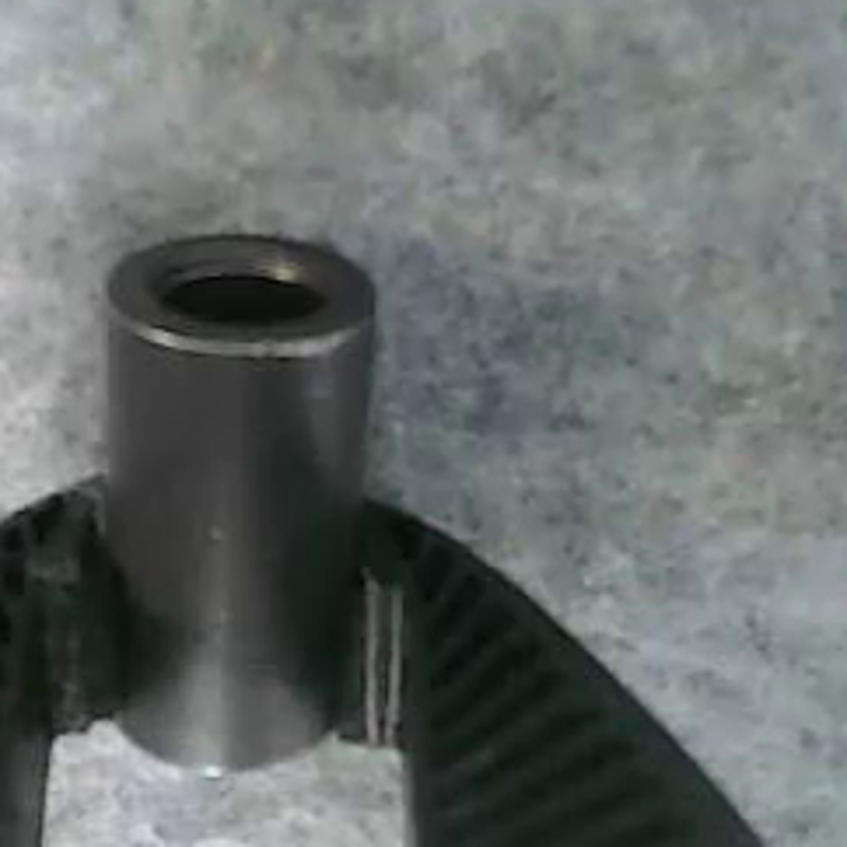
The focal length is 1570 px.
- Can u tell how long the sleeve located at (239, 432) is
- 38 mm
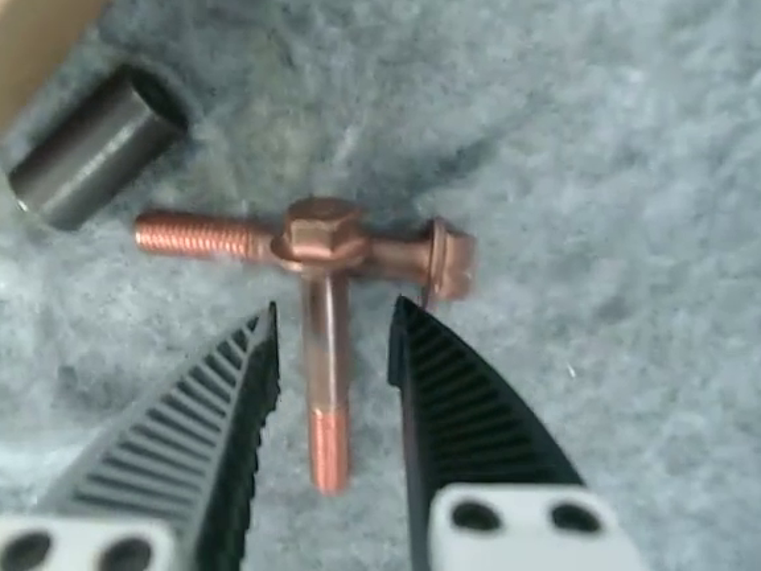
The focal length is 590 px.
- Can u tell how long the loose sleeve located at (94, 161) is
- 39 mm
